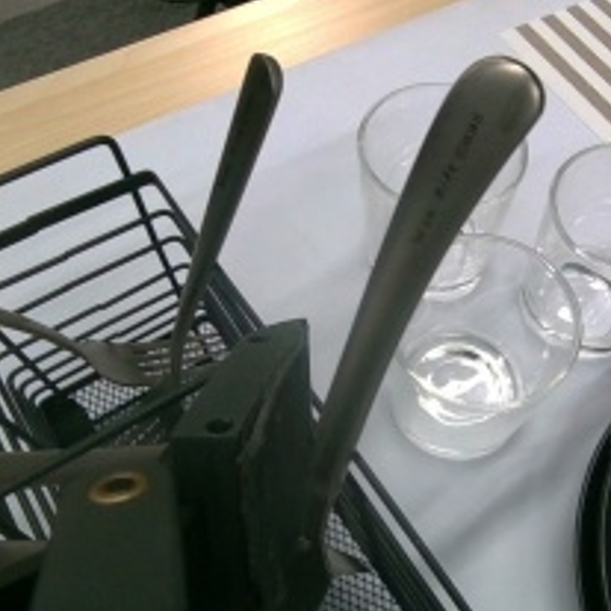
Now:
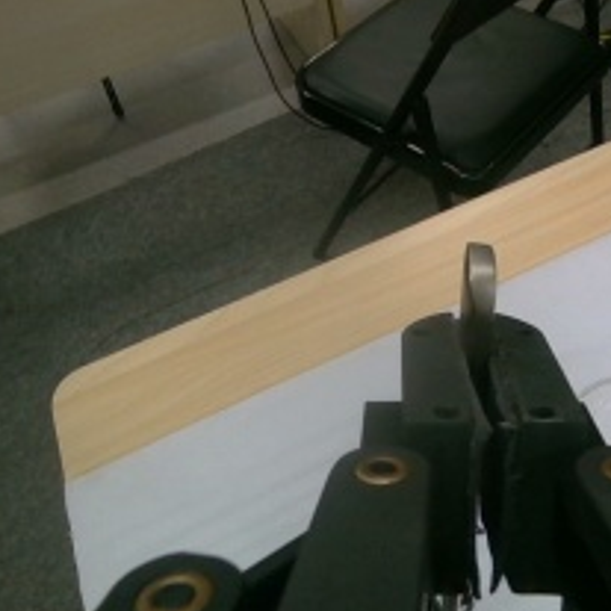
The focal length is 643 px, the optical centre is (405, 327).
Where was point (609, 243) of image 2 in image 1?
[433, 18]
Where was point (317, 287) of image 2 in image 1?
[115, 69]
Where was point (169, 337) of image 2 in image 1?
out of view
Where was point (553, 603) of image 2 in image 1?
hidden
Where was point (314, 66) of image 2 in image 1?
out of view
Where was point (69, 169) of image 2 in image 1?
out of view
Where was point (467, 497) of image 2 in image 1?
on the gripper
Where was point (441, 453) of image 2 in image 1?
on the gripper
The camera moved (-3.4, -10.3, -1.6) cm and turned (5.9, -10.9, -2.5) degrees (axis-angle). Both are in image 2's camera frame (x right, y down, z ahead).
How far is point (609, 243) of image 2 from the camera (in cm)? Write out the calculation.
Same point in image 1: (433, 18)
Lens distortion: small
With the camera's turn undone = (433, 18) rotated by (-5.9, 10.9, 2.5) degrees = (566, 93)
Shift in y = 93 - 243 = -150 px
Pixels from centre = 93 - 327 = -234 px
Depth = (focal length · move down - pixels from centre · move ahead) / shift = (643 · (-10.3) - (-234) · (-1.6)) / (-150) = (-6622.9 - 374.4) / (-150) = -6997.3 / (-150) = 46.6 cm
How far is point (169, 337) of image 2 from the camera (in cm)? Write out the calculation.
Same point in image 1: out of view, so can't triangulate
Estimated depth ≈ 47.4 cm
